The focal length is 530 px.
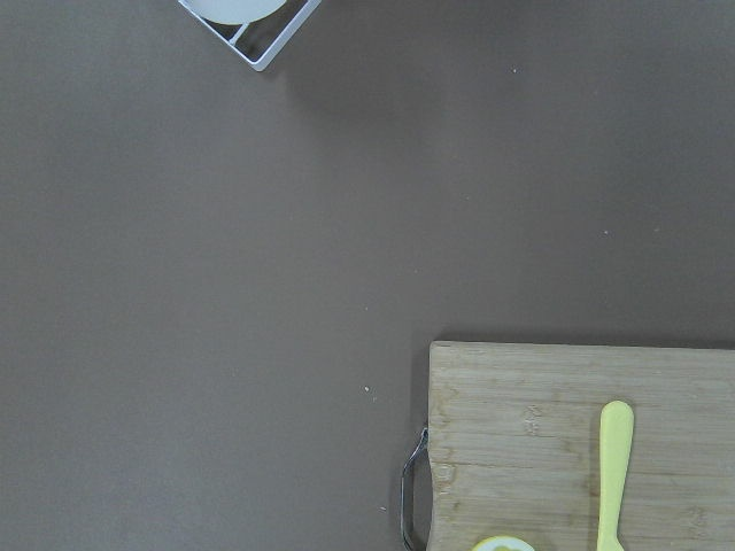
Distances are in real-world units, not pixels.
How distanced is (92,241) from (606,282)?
0.39 metres

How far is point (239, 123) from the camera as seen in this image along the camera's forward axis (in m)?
0.41

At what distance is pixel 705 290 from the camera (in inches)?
15.10

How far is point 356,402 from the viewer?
1.320ft

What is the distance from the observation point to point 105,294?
1.362 ft

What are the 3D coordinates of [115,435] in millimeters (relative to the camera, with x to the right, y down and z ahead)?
(-197, 122, 416)

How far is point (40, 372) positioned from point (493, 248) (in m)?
0.36

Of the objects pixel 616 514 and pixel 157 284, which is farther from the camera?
pixel 157 284

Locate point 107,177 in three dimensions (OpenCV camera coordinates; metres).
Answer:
(-0.202, -0.079, 0.414)

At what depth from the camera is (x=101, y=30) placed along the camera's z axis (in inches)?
16.26

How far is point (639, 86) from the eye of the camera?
0.39 meters

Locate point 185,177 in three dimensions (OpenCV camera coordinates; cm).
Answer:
(-14.0, -7.8, 41.0)

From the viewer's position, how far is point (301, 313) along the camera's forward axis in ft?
1.33

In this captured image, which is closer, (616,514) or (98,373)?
(616,514)

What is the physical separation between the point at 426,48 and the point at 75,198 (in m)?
0.29

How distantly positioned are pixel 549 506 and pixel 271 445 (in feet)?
0.68

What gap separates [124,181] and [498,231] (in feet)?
0.94

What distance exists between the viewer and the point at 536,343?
39.3 cm

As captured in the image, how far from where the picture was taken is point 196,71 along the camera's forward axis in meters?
0.41

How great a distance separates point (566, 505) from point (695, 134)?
28.1 cm
